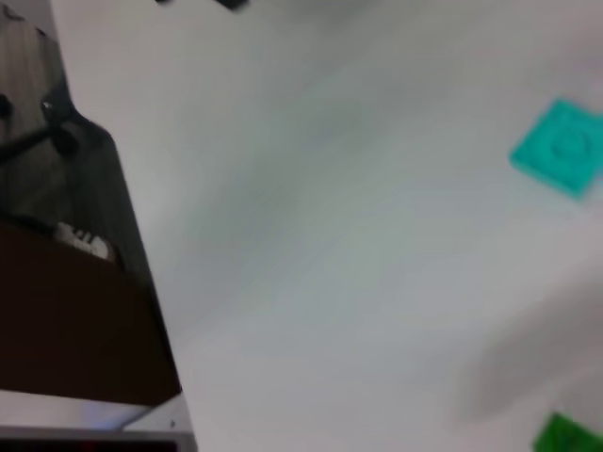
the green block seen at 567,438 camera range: 7.9 inches
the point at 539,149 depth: 9.3 inches
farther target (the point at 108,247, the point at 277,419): the point at 108,247
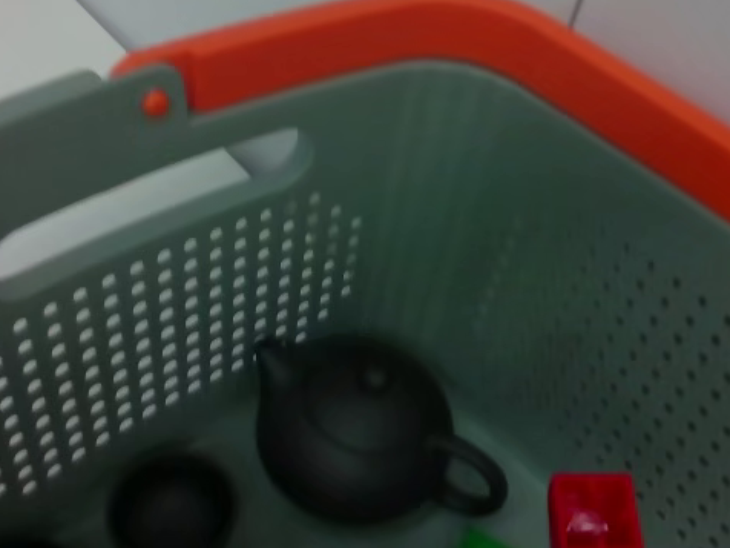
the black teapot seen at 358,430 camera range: 14.2 inches
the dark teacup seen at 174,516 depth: 14.6 inches
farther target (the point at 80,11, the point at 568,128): the point at 80,11
